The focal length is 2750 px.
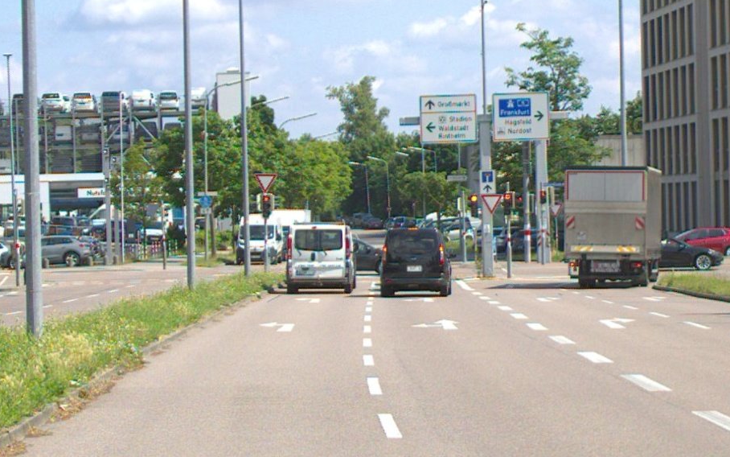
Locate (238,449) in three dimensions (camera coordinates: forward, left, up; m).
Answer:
(21.20, 0.98, -1.69)

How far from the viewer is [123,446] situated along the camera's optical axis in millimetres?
21398

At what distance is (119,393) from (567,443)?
731cm

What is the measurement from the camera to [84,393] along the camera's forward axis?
25.3 metres

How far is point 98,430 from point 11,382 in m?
0.99

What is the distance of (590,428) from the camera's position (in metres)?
23.7

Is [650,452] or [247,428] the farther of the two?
[247,428]

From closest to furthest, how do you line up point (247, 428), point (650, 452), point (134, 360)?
point (650, 452) < point (247, 428) < point (134, 360)

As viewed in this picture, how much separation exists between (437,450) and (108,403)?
614cm

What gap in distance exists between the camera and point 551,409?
84.9 feet

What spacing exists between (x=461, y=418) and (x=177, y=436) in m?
3.31

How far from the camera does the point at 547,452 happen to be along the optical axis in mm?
21050

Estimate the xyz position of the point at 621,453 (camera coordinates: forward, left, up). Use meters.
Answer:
(21.01, -1.95, -1.70)

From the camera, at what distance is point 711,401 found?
2709 centimetres

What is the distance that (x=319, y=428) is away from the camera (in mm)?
23601

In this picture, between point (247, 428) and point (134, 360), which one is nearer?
point (247, 428)

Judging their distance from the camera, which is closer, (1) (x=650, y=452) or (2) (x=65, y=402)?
(1) (x=650, y=452)

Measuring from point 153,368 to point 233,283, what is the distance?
88.3 ft

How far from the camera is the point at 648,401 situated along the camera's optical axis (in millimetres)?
27409

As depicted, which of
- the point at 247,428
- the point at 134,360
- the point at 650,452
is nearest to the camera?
the point at 650,452

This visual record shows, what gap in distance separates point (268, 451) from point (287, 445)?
0.85 meters

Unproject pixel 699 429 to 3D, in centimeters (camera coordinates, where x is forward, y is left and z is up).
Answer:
(2377, -288, -172)

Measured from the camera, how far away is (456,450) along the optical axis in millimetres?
21181
